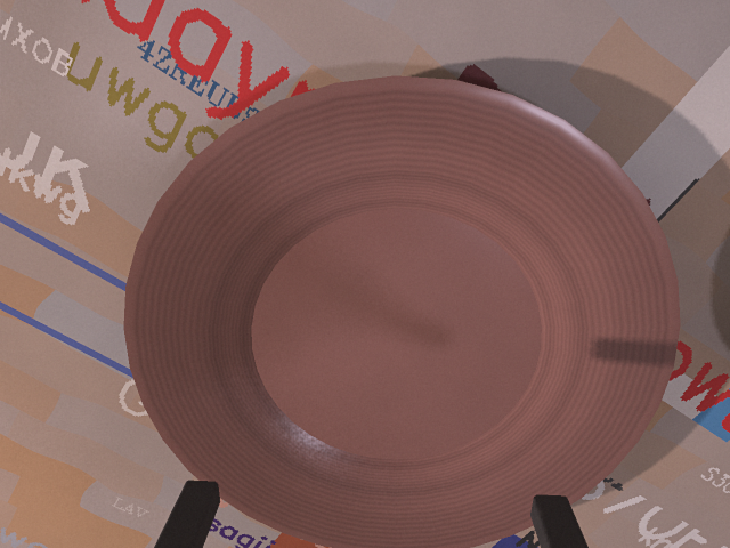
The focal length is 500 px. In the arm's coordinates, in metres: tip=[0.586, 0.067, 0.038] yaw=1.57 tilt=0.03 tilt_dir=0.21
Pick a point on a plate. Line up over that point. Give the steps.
Plate: pixel (402, 314)
Where the gripper would land: (377, 353)
Offset right in the image ≈ 0.008 m
Offset up in the image ≈ 0.016 m
Image right, in the arm's axes = (cos(yaw), sin(yaw)) = (cos(1.57), sin(1.57)) = (0.001, 1.000)
Image up, in the arm's axes = (-sin(yaw), cos(yaw)) = (-1.000, 0.001)
Move = offset right × image right + offset up × image up = 0.008 × (0.001, 1.000) + 0.016 × (-1.000, 0.001) = (-0.016, 0.008) m
New position = tip + move = (0.586, 0.067) + (-0.016, 0.008) = (0.570, 0.075) m
Distance to move = √((-0.016)² + 0.008²) = 0.018 m
Lined up to begin with (within 0.02 m)? 0.018 < 0.02, so yes
